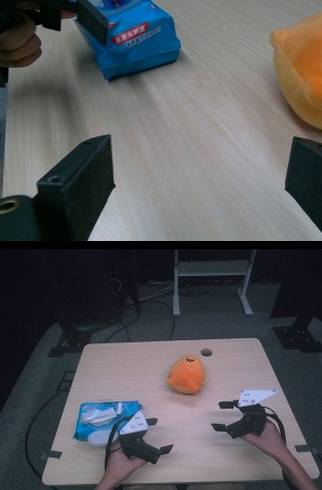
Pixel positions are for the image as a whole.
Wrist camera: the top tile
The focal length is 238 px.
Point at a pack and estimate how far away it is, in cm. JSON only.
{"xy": [137, 37], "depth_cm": 28.8}
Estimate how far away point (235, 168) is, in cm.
22.1
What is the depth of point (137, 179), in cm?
22.1
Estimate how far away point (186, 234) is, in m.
0.185
